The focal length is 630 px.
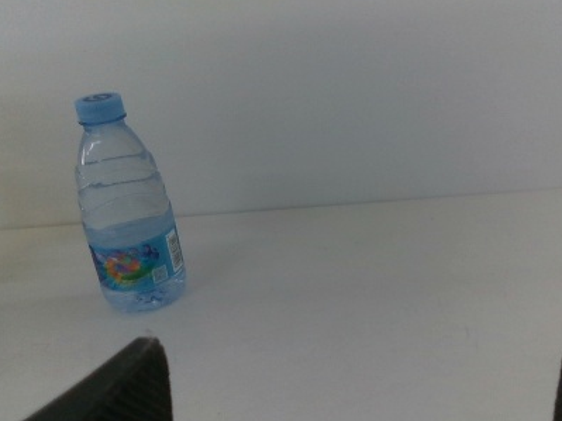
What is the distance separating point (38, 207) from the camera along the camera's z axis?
69.0 centimetres

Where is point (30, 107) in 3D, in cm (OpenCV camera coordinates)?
(-24.4, -10.0, 64.1)

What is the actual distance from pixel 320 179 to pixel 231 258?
13.2 centimetres

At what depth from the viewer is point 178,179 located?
2.171 ft

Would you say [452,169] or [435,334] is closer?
[435,334]

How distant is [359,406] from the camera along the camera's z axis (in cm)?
37.8

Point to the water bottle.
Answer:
(127,209)

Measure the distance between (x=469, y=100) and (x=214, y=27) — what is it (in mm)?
248

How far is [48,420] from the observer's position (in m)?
0.088

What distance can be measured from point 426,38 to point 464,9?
4.1 centimetres

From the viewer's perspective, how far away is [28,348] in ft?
1.591

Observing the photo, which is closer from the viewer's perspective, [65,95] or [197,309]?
[197,309]

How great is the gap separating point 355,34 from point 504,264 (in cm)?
24.5

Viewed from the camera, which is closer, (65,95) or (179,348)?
(179,348)

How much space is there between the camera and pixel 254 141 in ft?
2.085

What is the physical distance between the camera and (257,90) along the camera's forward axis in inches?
24.12

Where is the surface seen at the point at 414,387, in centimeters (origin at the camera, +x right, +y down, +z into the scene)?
(8.2, 10.9, 38.7)

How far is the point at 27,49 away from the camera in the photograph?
616 mm
